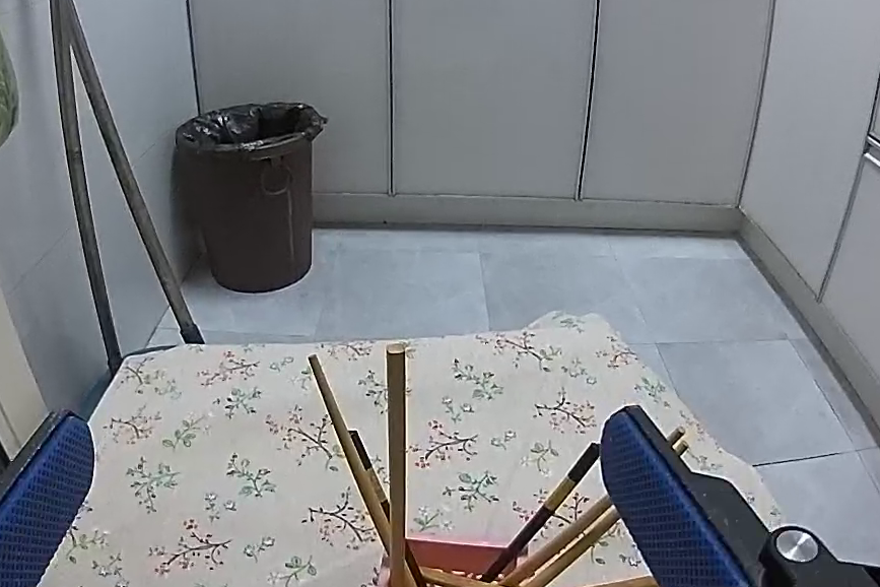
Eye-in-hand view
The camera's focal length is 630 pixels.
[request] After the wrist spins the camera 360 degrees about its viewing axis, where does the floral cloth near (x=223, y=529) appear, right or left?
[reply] left
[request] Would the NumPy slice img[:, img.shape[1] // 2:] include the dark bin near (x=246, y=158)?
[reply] no
